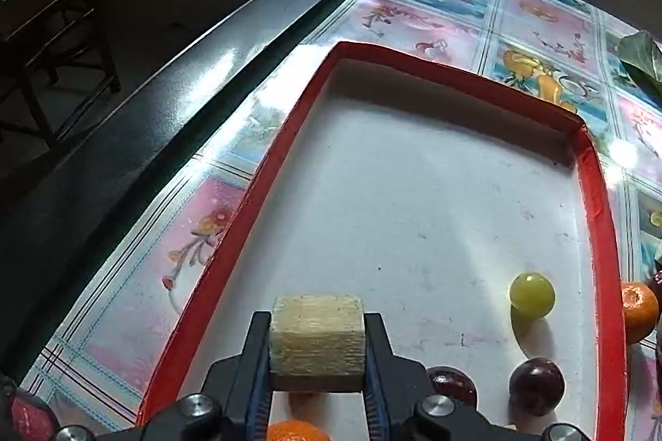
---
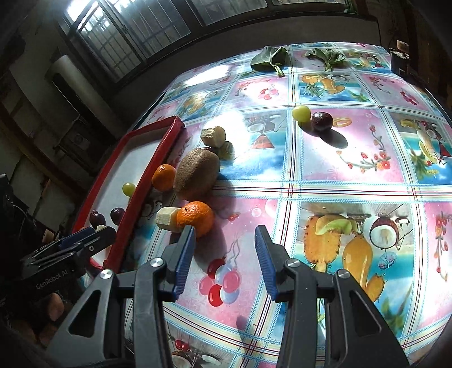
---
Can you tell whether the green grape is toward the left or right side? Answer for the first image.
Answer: Right.
